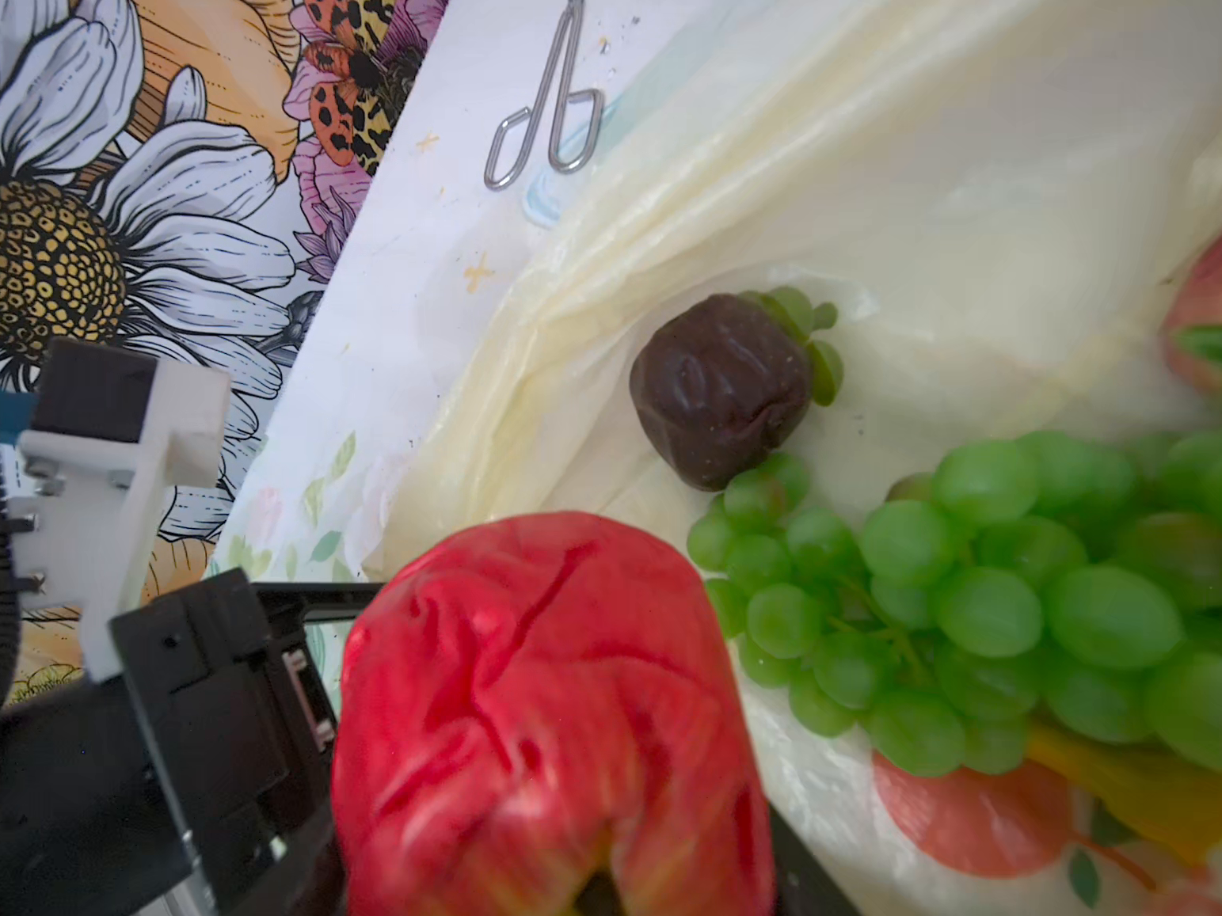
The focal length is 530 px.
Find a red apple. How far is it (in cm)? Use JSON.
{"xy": [546, 758], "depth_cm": 6.3}
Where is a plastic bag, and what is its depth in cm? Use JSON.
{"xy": [1011, 196], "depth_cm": 17.9}
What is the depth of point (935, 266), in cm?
18.5
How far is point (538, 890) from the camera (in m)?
0.060
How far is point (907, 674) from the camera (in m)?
0.133
